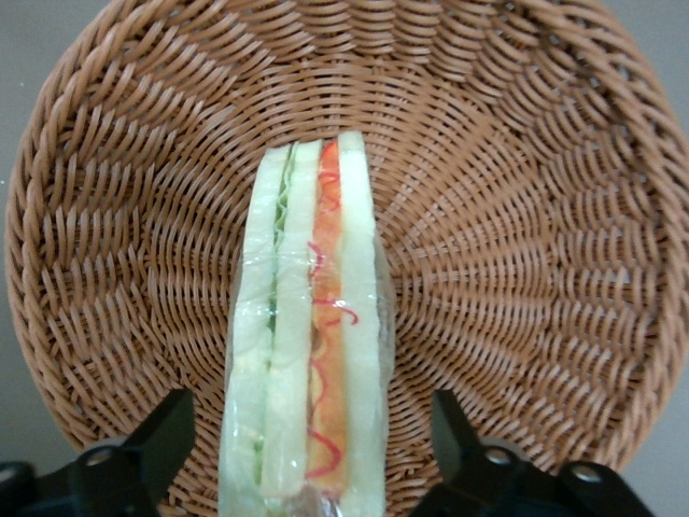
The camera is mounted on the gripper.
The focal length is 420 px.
[request] How far is the spot at pixel (71, 53) from me, looking through this camera (centimetres)? A rough figure will do. Just the number.
[reply] 16
[request] How far are the woven basket at (517, 215) and the spot at pixel (221, 117) from each other (centimetres)? A rough figure will do. Just the number.
[reply] 15
[request] Give me the depth of the spot at pixel (469, 416). [centimetres] A rough figure will do. Just the number.
[reply] 23
